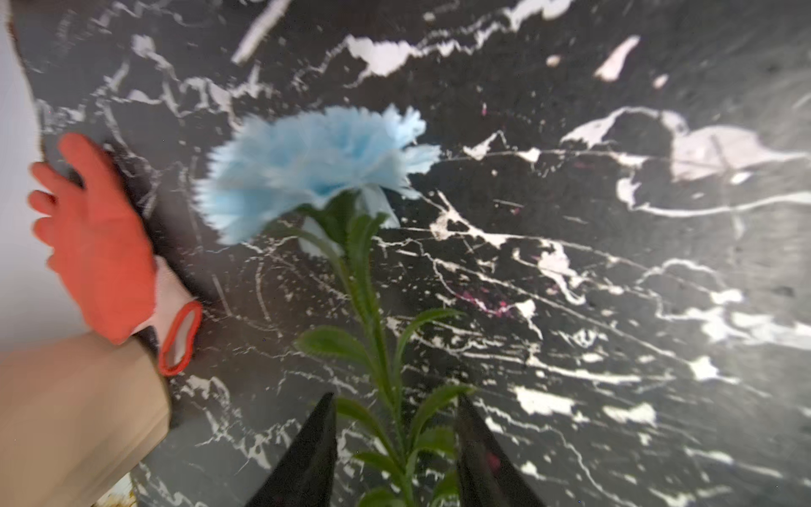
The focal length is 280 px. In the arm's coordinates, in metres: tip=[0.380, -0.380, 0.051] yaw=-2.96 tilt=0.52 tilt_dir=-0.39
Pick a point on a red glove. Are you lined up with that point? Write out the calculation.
Red glove: pixel (122, 284)
Where the gripper would land: (431, 355)
Error right in the picture ≈ -0.217 m
Error up in the picture ≈ 0.006 m
Picture right, in the arm's axes = (cos(yaw), sin(yaw)) = (cos(-2.96), sin(-2.96)) = (-0.984, -0.181)
Picture up, in the arm's axes = (-sin(yaw), cos(yaw)) = (0.181, -0.984)
Move = error right * picture right + error up * picture up = -0.217 * (-0.984, -0.181) + 0.006 * (0.181, -0.984) = (0.215, 0.033) m
Target = tip + move = (0.380, -0.380) + (0.215, 0.033) = (0.595, -0.347) m
Distance to move = sqrt(0.215^2 + 0.033^2) = 0.218 m
Lined up (within 0.02 m)? 0.218 >= 0.02, so no
